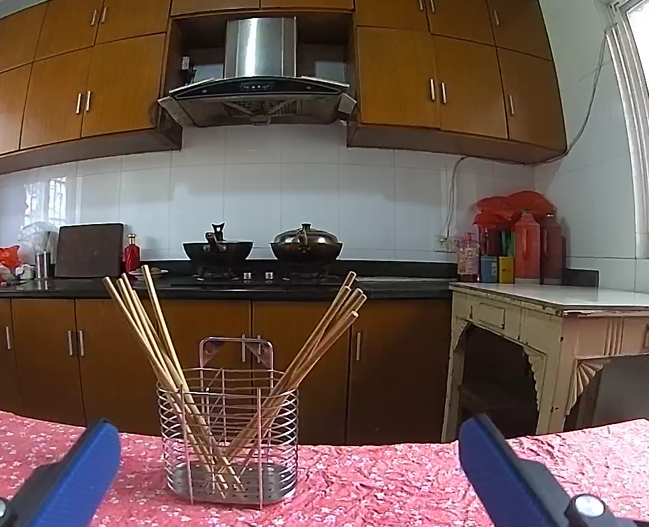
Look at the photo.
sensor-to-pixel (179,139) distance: 2.00 m
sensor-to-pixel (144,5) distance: 1.66 m
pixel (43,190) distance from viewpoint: 1.99 m
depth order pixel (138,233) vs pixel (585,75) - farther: Pixel (138,233)
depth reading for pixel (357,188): 2.11 m
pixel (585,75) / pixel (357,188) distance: 1.36 m
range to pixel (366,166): 2.11 m
